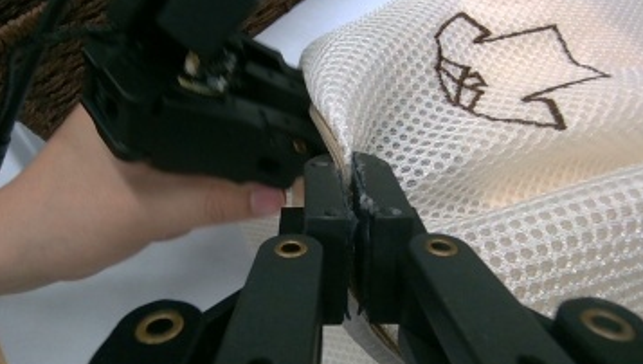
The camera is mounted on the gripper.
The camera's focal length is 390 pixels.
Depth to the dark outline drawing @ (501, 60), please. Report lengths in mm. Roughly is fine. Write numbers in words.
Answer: One hundred eighty-eight millimetres
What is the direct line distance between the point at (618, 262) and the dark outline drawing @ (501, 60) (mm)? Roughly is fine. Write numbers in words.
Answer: One hundred sixteen millimetres
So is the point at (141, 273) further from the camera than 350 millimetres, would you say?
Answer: No
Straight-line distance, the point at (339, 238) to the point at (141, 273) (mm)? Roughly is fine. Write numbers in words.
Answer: Two hundred twenty-five millimetres
